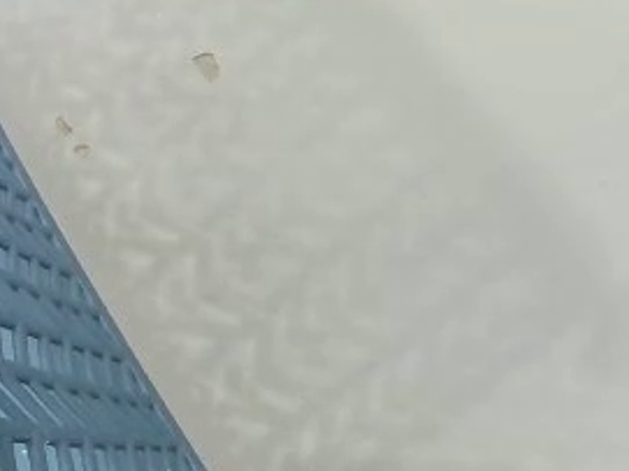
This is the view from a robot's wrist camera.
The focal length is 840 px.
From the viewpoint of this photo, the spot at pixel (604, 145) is 251 millimeters away.
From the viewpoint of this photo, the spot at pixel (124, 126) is 297 millimeters away.
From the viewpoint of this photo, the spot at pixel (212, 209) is 279 millimeters away.
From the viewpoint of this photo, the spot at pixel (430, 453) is 242 millimeters away.
